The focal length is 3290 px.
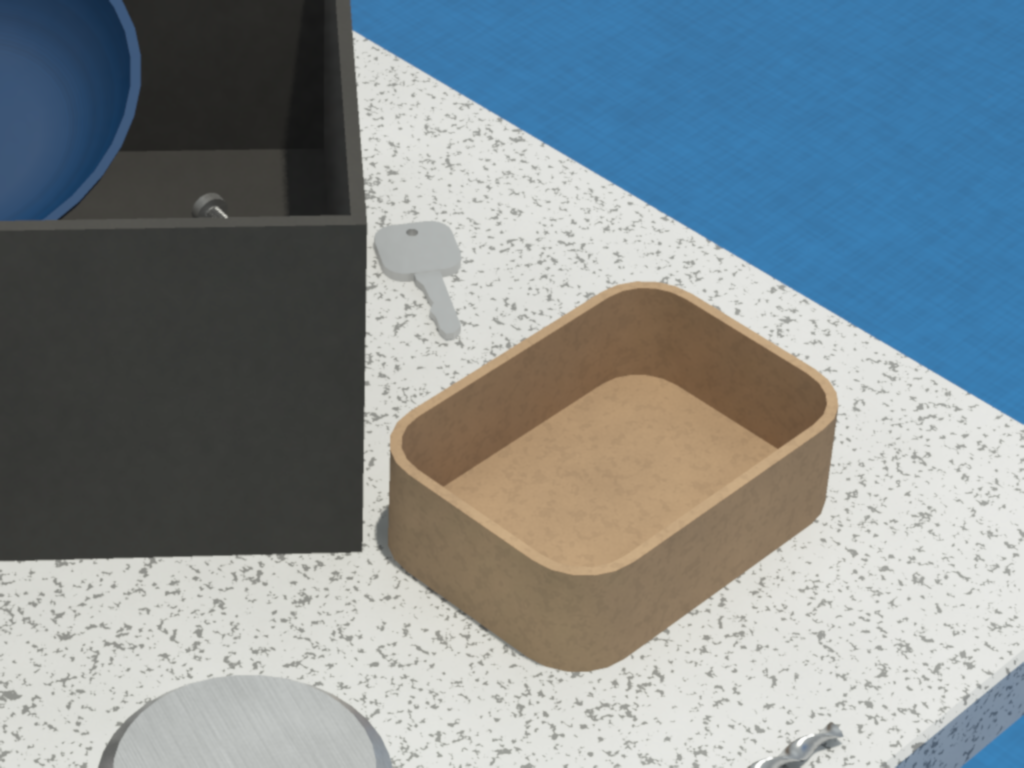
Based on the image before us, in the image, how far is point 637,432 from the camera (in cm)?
99.9

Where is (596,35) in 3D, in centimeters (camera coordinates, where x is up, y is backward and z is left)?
(27.5, -259.4, -6.7)

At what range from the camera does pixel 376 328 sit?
1.037 meters

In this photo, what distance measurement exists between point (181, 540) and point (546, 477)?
0.367ft

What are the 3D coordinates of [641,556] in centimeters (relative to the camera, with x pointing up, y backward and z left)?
(-4.8, -90.6, -3.6)

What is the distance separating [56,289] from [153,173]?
208 mm

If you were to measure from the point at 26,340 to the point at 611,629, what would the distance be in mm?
180

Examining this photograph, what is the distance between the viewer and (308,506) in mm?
945

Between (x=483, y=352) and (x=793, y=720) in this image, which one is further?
(x=483, y=352)

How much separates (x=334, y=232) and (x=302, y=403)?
0.199ft

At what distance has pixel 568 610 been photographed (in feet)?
2.981

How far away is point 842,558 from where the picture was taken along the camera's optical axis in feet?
3.163

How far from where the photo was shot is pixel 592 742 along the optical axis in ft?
2.963

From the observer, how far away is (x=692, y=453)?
0.993 metres

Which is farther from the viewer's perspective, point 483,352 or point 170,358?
point 483,352

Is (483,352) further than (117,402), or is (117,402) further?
(483,352)

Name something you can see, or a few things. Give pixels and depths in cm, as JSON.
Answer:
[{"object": "tray", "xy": [609, 473], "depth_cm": 98.4}]

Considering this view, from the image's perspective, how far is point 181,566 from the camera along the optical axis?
0.950 meters
